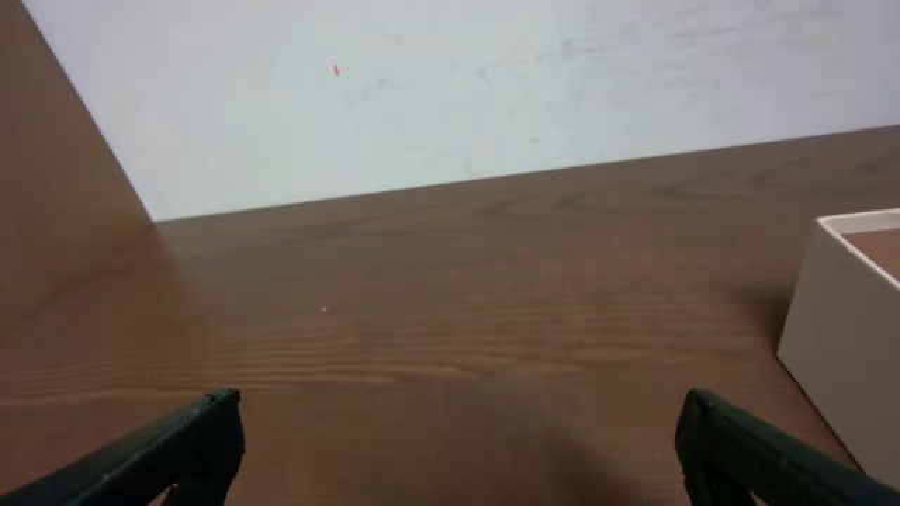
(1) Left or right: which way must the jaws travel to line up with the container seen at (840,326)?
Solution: For the container seen at (840,326), it's right.
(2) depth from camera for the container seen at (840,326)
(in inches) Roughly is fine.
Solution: Depth: 9 inches.
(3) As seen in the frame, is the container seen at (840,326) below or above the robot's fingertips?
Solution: In the frame, the container seen at (840,326) is above the robot's fingertips.
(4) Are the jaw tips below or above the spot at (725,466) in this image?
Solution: The jaw tips appear above the spot at (725,466) in the image.
